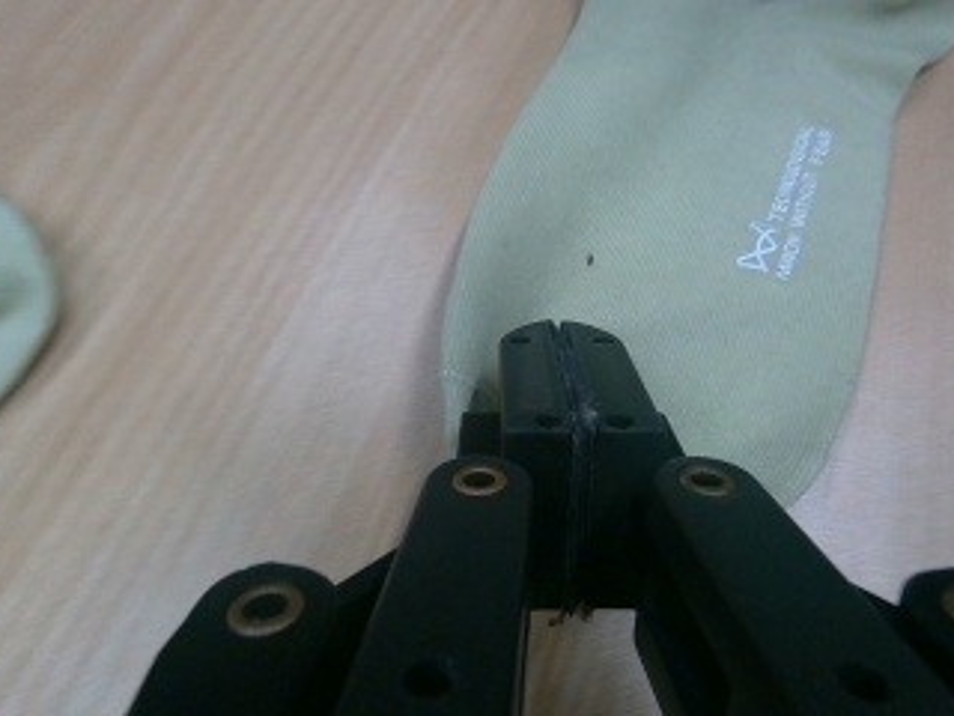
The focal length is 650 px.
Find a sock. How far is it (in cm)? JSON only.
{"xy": [696, 180], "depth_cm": 13.8}
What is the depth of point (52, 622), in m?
0.101
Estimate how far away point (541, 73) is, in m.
0.158
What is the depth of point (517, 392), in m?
0.084
